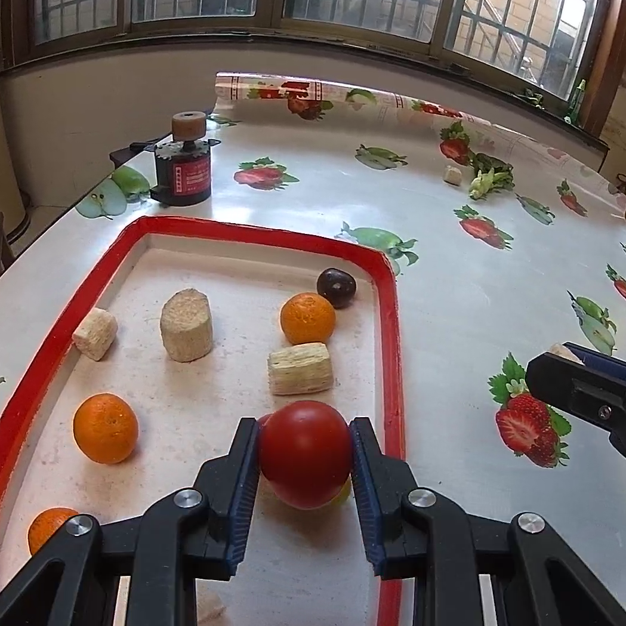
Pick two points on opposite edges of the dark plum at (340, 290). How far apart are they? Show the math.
True size ≈ 3.0 cm
Edge pixels: (321, 272), (352, 300)
Size in the image = √((352 - 321)² + (300 - 272)²) = 42 px
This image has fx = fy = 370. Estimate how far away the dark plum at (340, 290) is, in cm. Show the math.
Depth = focal length · true size / size in the image = 370 · 3.0 / 42 = 26.4 cm
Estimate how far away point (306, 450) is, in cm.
10.3
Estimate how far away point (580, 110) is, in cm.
91.7
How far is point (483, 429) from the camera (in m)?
0.215
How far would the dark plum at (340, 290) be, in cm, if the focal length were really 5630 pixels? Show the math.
Depth = focal length · true size / size in the image = 5630 · 3.0 / 42 = 402.1 cm
